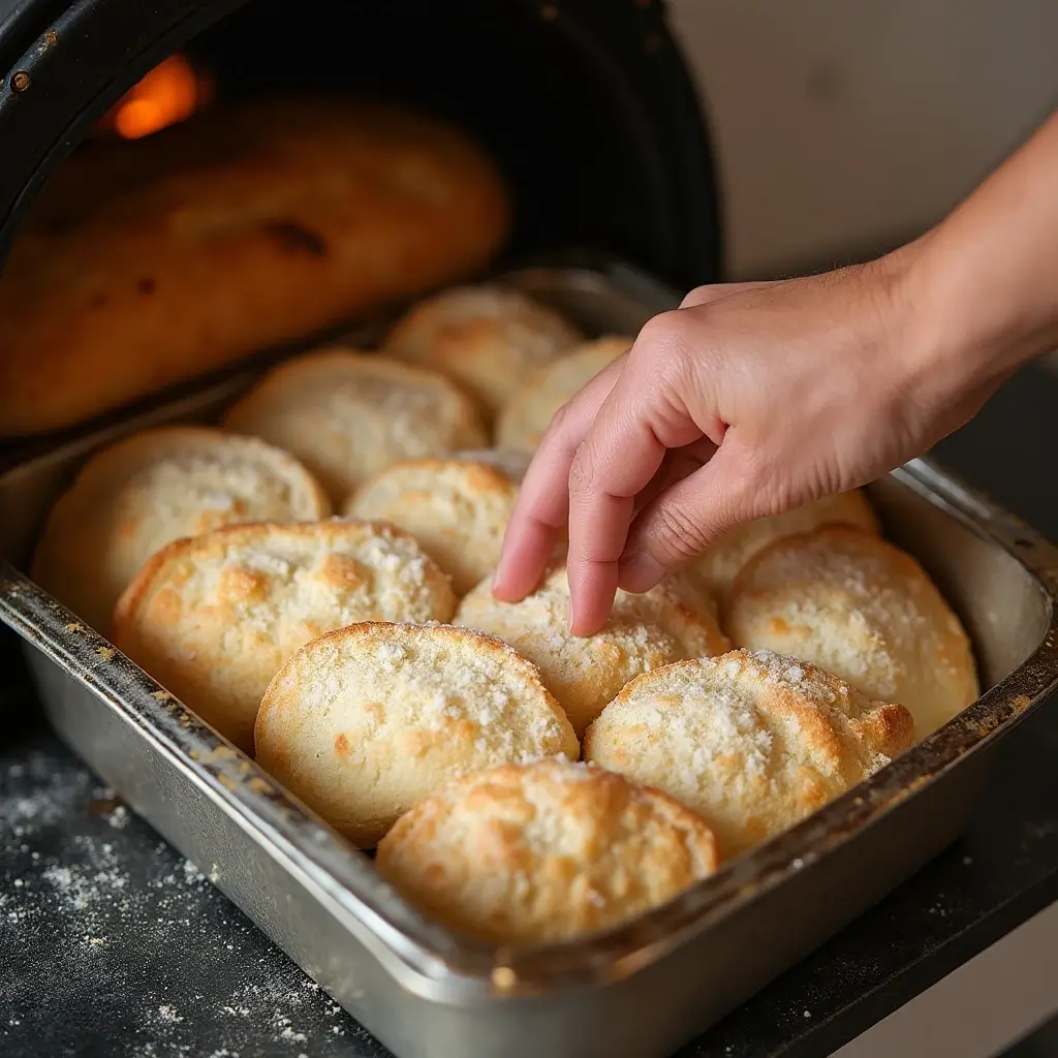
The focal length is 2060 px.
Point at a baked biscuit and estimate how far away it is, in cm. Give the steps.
Location: (543, 851)
Edges: (376, 858), (715, 845)
Apparent span = sqrt((715 - 376)^2 + (858 - 845)^2) = 339 px
True span: about 8.2 cm
Depth = focal length * true span / apparent span = 2060 * 8.2 / 339 = 49.8 cm
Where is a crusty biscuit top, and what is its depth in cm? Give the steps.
Location: (265, 607)
Edges: (122, 648), (427, 556)
Apparent span = sqrt((427 - 122)^2 + (648 - 556)^2) = 319 px
True span: about 9.1 cm
Depth = focal length * true span / apparent span = 2060 * 9.1 / 319 = 58.8 cm
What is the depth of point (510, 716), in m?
0.544
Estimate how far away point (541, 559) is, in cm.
59.6
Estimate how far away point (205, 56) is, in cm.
78.4
